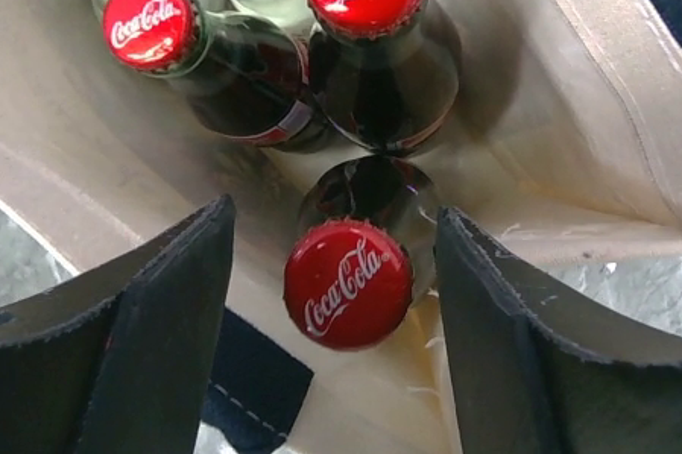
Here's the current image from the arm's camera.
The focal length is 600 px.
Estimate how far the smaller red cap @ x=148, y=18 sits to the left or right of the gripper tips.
5.4 cm to the left
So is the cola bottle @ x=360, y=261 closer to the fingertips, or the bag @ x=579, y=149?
The cola bottle
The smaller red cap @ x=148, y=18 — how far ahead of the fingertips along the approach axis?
5.2 cm
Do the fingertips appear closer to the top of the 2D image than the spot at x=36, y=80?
No
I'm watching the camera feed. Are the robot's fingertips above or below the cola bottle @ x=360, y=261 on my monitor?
Above
